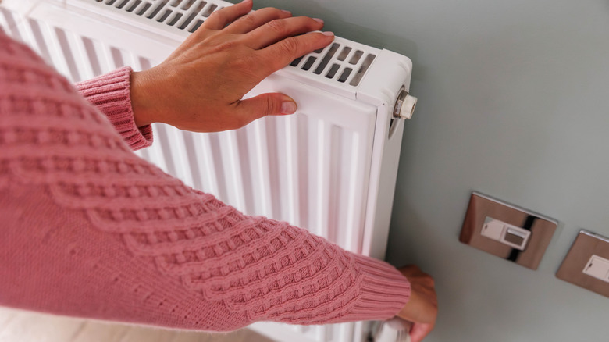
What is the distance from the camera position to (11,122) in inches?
11.3

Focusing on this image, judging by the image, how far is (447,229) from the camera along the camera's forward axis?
2.36 ft

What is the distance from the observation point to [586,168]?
1.76 ft

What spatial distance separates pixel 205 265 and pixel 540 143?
1.32 ft

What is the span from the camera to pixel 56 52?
0.68 meters

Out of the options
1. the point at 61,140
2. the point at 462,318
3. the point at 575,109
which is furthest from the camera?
the point at 462,318

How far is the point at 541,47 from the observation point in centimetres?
47

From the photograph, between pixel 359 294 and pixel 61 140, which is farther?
pixel 359 294

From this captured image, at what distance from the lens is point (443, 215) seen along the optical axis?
71 centimetres

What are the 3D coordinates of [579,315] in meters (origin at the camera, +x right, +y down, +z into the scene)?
(0.40, 0.21, 0.69)

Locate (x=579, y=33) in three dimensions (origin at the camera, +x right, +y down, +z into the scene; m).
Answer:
(0.26, -0.13, 0.45)

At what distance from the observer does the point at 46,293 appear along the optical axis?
0.33 metres

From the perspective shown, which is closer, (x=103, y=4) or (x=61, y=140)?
(x=61, y=140)

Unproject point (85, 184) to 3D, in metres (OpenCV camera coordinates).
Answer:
(-0.15, 0.01, 0.32)

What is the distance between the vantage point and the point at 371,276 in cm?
59

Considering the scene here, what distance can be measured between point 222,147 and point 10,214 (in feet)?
1.20

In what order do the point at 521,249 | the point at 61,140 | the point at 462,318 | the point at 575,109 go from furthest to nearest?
the point at 462,318, the point at 521,249, the point at 575,109, the point at 61,140

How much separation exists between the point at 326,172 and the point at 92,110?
1.01ft

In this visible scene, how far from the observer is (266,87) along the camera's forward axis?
533 mm

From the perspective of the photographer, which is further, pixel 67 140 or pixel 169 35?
pixel 169 35

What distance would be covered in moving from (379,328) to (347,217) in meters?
0.33

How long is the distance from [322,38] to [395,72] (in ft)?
0.29

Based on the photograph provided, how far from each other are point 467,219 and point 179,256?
451 millimetres
